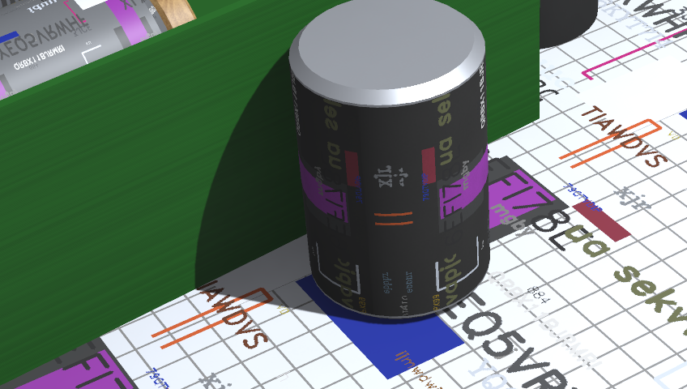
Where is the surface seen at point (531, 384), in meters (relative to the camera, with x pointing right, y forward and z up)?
(0.071, 0.652, -0.072)

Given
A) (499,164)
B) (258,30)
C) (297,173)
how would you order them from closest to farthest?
(258,30)
(297,173)
(499,164)

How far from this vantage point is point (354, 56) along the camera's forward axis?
63.9 cm

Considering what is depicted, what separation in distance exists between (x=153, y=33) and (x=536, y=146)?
0.584 feet

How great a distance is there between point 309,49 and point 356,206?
0.202ft

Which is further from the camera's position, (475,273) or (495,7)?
(495,7)

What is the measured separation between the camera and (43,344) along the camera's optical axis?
0.675 meters

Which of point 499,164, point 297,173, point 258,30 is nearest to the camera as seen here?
point 258,30

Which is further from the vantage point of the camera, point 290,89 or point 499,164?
point 499,164

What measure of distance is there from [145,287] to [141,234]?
2.6cm

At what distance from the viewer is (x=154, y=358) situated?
2.226 feet

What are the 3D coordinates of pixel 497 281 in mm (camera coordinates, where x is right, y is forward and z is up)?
(63, 701, -35)

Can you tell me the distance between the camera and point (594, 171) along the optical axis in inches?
29.74

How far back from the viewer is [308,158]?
657 millimetres

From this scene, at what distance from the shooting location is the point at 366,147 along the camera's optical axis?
632mm

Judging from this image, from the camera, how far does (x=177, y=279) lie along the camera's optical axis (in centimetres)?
70.2

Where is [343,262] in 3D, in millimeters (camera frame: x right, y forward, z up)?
(0, 673, -27)

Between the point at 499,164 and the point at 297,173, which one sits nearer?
the point at 297,173

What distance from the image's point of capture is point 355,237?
26.03 inches

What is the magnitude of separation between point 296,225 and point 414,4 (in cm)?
11.7

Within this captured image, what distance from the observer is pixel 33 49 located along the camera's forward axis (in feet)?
2.354

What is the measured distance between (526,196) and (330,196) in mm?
122

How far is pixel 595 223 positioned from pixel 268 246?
5.42 inches
